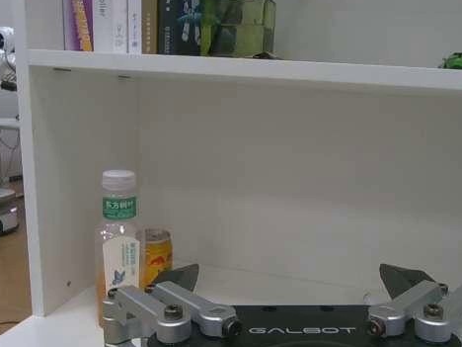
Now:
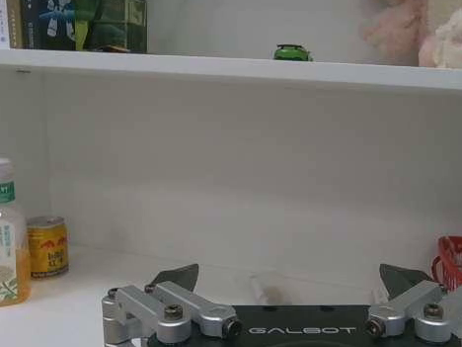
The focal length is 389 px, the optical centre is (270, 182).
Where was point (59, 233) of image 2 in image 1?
[167, 249]
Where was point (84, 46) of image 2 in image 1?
[209, 51]
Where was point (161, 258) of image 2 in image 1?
[258, 272]
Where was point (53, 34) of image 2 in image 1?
[186, 38]
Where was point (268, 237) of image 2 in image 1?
[378, 252]
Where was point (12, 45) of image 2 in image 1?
[144, 51]
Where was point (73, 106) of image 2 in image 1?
[169, 112]
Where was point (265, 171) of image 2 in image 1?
[379, 183]
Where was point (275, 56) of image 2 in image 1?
[450, 65]
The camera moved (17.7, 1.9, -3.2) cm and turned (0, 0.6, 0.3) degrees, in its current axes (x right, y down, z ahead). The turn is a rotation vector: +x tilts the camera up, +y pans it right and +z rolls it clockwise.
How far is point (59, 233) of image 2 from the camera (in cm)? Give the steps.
Same point in image 1: (167, 249)
Lens distortion: small
Without the rotation = (167, 249) rotated by (0, -0.6, -0.3) degrees = (163, 250)
Shift in x = 163 - 59 = 104 px
Pixels from centre = 163 - 270 = -107 px
Depth = (focal length * move right - pixels from centre * move ahead) / shift = (389 * 17.7 - (-107) * (-3.2)) / 104 = (6885.3 - 342.4) / 104 = 6542.9 / 104 = 62.9 cm
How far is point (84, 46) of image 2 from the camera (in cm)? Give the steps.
Same point in image 1: (209, 51)
Lens distortion: small
Without the rotation = (209, 51) rotated by (0, -0.6, -0.3) degrees = (204, 51)
Shift in x = 204 - 84 = 120 px
Pixels from centre = 204 - 270 = -66 px
Depth = (focal length * move right - pixels from centre * move ahead) / shift = (389 * 17.7 - (-66) * (-3.2)) / 120 = (6885.3 - 211.2) / 120 = 6674.1 / 120 = 55.6 cm
